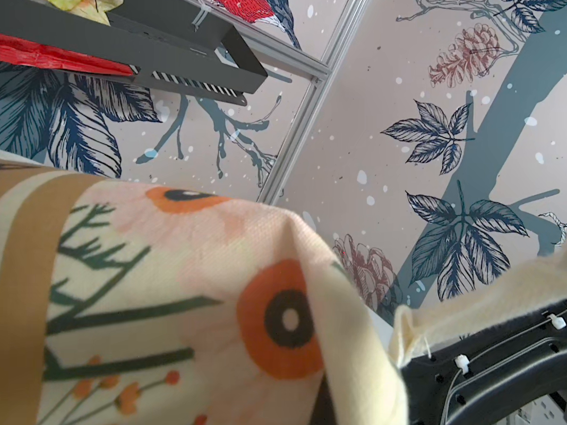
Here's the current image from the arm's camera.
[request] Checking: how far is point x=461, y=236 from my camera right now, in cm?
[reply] 80.5 centimeters
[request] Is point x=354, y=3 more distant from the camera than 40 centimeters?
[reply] Yes
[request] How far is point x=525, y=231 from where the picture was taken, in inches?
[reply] 28.4 inches
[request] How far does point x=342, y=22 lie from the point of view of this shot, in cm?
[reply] 88.1 centimeters
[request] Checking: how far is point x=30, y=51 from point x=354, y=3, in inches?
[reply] 29.7 inches
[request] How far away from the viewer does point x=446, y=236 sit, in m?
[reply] 0.824 meters
